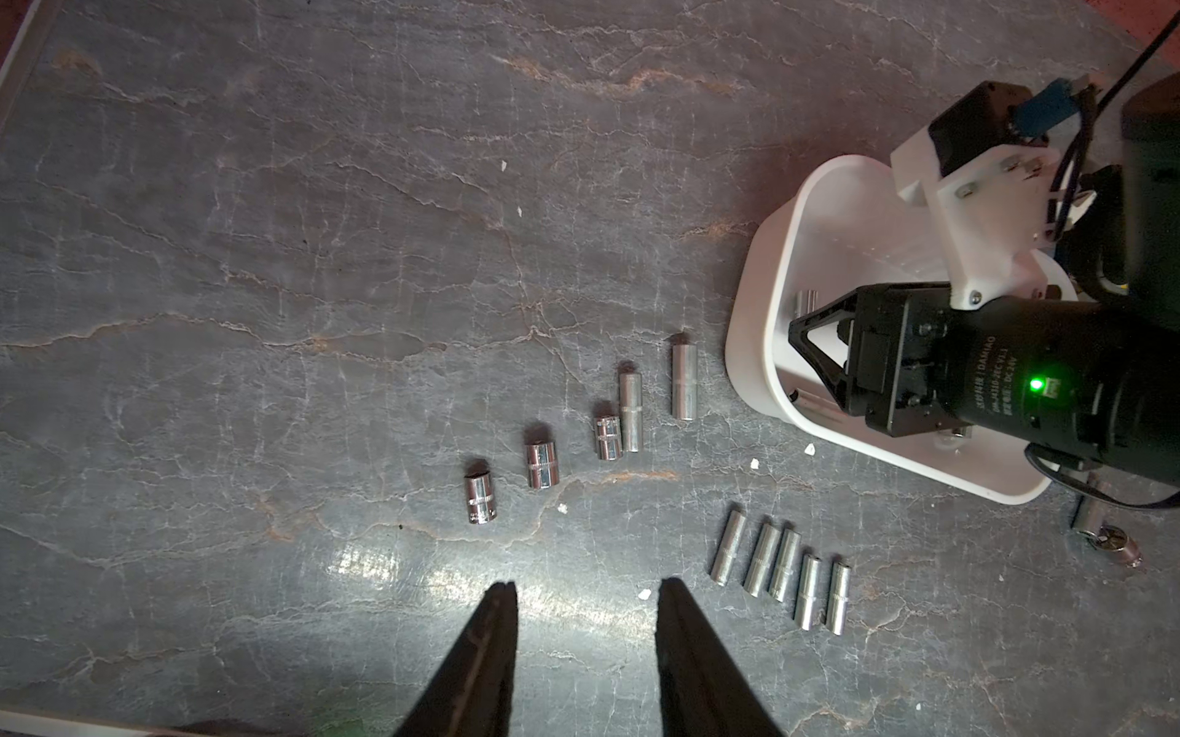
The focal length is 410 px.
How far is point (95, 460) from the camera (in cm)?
21.3
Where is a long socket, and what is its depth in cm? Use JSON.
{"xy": [768, 538], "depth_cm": 29.3}
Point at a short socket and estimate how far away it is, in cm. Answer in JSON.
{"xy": [538, 451], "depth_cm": 25.0}
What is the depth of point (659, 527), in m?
0.283
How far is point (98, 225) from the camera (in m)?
0.216
